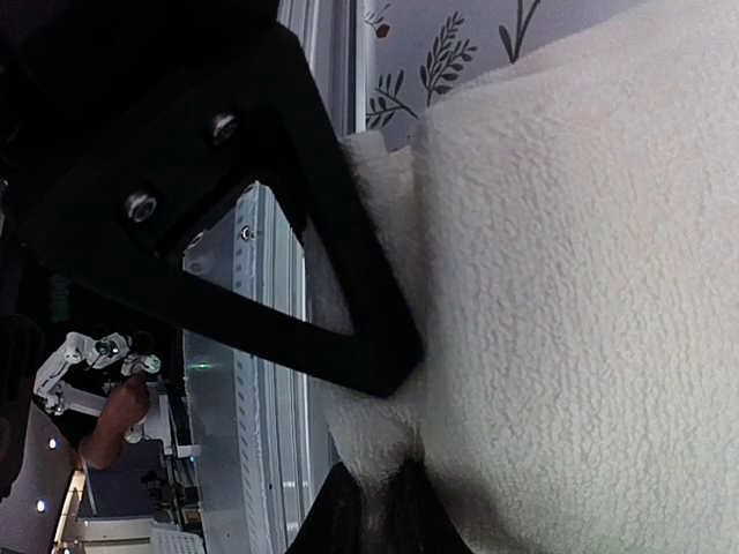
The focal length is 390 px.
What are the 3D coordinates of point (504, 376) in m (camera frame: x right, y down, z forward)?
(0.026, 0.020, 0.073)

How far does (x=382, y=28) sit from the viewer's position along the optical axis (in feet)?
0.403

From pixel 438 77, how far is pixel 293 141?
52mm

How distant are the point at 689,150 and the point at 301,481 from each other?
197mm

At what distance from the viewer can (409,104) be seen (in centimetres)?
10.9

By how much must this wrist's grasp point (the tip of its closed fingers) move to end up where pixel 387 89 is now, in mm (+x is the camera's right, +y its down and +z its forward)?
(4, -113, 26)

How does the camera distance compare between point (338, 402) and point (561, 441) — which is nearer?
point (561, 441)

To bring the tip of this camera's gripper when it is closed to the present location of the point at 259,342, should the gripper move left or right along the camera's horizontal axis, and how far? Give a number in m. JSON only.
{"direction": "left", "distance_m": 0.022}

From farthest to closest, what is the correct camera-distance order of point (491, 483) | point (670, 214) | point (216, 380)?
point (216, 380)
point (491, 483)
point (670, 214)

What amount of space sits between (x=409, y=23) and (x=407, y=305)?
0.091 metres

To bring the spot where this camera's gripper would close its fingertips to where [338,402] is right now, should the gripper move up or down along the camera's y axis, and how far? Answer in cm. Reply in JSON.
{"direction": "up", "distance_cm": 2.2}

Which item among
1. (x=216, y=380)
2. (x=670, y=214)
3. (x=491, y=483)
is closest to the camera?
(x=670, y=214)

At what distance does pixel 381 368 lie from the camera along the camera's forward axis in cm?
8.2

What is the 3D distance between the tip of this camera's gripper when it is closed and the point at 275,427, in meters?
0.122

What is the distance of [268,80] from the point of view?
0.218 feet

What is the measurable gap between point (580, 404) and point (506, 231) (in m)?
0.035

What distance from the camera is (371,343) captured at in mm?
81

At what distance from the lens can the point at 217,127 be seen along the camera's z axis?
0.216 ft

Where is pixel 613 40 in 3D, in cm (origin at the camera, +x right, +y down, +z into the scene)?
(4.5, -4.3, 5.5)

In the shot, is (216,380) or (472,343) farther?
(216,380)

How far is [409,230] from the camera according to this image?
0.277ft

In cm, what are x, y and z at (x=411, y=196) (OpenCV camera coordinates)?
(0.9, -1.7, 8.4)

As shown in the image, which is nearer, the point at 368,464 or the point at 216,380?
the point at 368,464

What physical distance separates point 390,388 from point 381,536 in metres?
0.035

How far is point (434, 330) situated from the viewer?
0.082m

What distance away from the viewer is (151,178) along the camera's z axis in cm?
6.0
